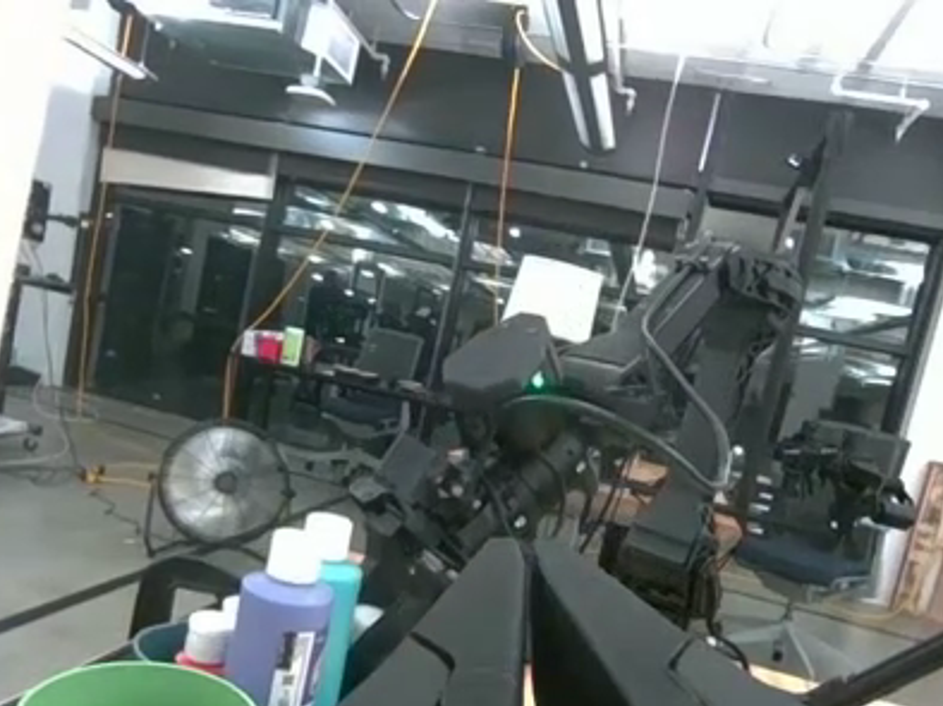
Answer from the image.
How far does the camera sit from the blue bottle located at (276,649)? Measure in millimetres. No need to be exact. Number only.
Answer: 429
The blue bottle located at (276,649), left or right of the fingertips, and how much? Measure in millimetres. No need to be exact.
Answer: left: 118
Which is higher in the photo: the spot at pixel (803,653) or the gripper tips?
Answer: the gripper tips
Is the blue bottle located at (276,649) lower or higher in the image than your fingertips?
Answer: lower
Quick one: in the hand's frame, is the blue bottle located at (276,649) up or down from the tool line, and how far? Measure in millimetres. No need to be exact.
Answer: down: 201
